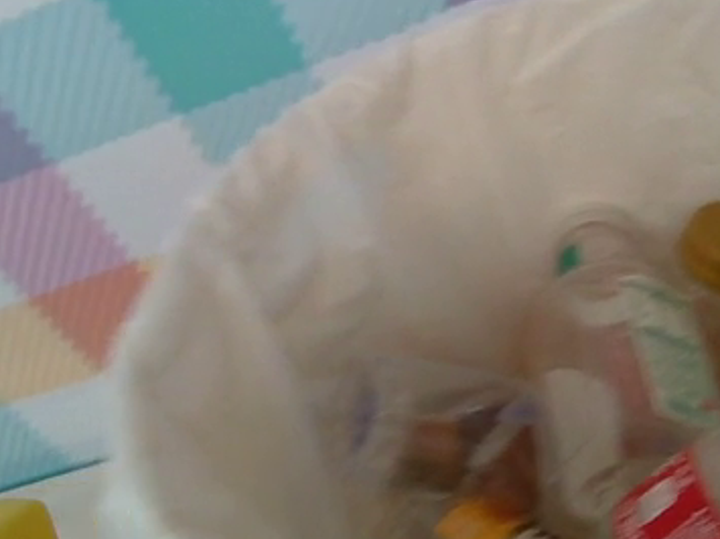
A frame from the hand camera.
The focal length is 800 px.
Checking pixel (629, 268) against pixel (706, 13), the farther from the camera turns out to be pixel (629, 268).
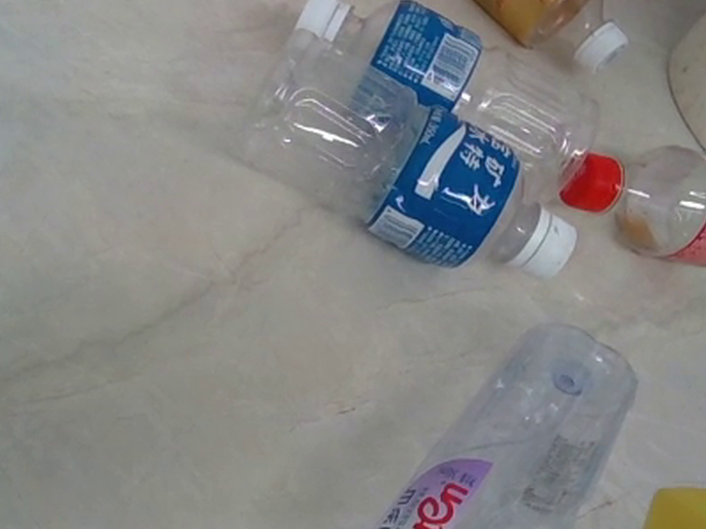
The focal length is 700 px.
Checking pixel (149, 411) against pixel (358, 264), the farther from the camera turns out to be pixel (358, 264).
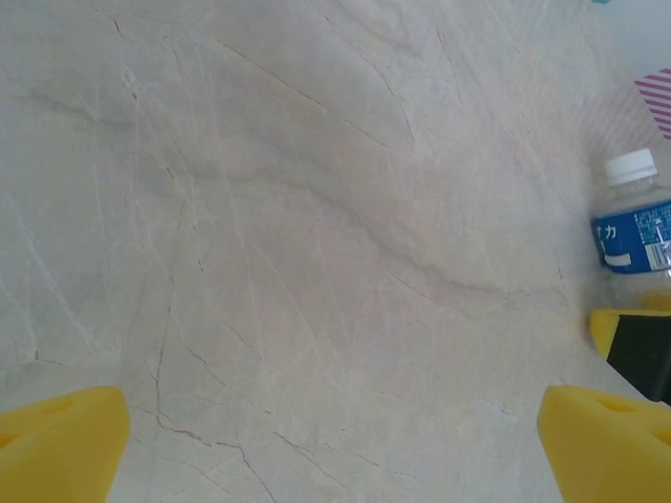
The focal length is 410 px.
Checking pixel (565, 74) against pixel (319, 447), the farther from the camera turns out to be pixel (565, 74).
